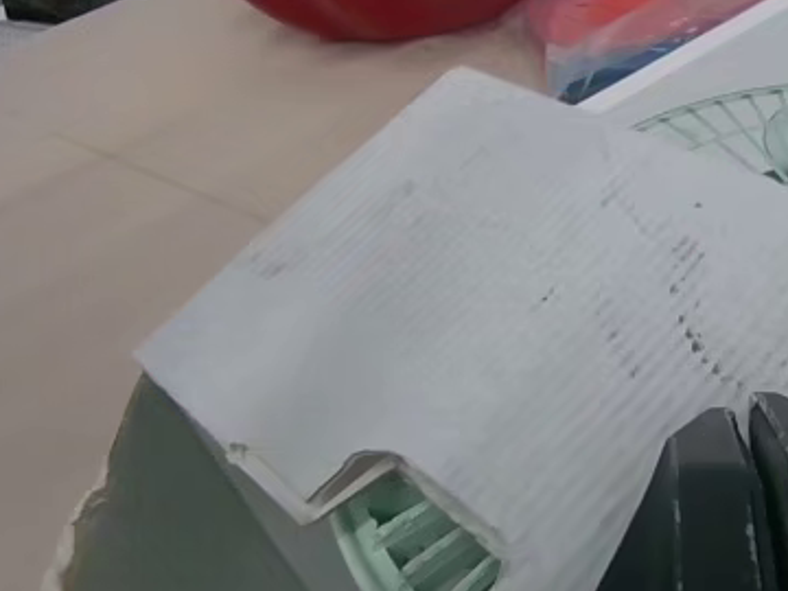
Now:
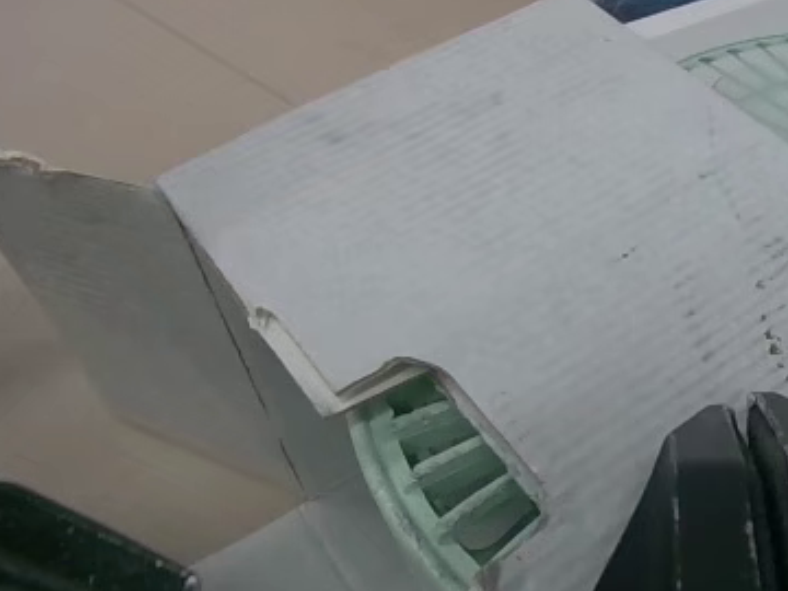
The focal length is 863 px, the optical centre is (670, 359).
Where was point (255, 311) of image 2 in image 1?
[230, 447]
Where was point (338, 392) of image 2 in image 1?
[309, 500]
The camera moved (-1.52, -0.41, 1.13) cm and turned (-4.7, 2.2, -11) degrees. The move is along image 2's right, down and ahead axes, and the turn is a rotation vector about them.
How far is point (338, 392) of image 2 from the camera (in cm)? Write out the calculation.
In image 1: (309, 500)
Lens distortion: small
With the camera's turn undone = (309, 500) rotated by (4.7, -2.2, 11) degrees = (258, 355)
Parallax in x = 258 - 338 = -80 px
Pixels from centre = 258 - 670 = -412 px
Depth = (focal length × move right - pixels from centre × move ahead) / parallax = (863 × (-1.52) - (-412) × 1.13) / (-80) = (-1311.76 - (-465.56)) / (-80) = -846.2 / (-80) = 10.6 cm
